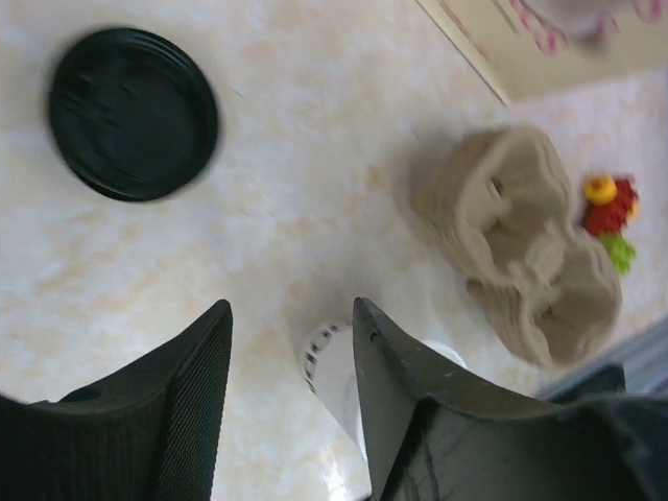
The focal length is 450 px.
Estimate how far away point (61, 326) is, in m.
0.291
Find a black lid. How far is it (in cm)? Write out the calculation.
Pixel: (133, 106)
Endpoints: (62, 156), (200, 70)
Apparent size = sqrt((200 - 62)**2 + (156 - 70)**2) = 163 px
Physical size ~ 9.2 cm
Depth = focal length * physical size / apparent size = 450 * 9.2 / 163 = 25.4 cm
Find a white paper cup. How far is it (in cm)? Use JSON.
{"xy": [326, 360], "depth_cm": 33.4}
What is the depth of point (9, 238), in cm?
27.4
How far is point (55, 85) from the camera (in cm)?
22.5
